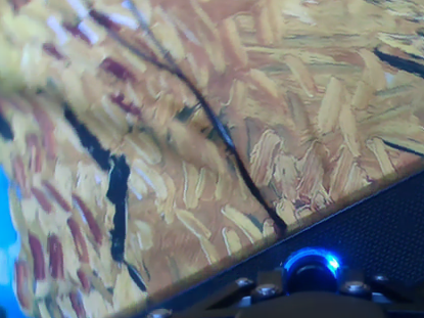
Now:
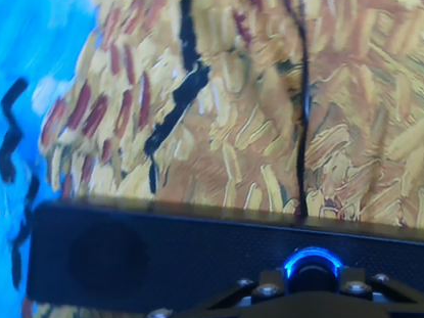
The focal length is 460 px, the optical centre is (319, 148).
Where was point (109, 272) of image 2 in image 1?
out of view
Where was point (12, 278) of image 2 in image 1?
out of view
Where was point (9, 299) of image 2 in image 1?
out of view
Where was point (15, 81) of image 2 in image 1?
out of view
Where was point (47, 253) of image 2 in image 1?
out of view
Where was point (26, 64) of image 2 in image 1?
out of view
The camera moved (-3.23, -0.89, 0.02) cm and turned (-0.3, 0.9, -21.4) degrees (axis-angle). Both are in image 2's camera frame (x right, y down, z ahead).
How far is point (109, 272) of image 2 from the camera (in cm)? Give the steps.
In image 1: out of view, so can't triangulate
Depth by eye ≈ 25.3 cm
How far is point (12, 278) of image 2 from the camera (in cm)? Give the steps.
In image 1: out of view, so can't triangulate
Depth by eye ≈ 29.8 cm
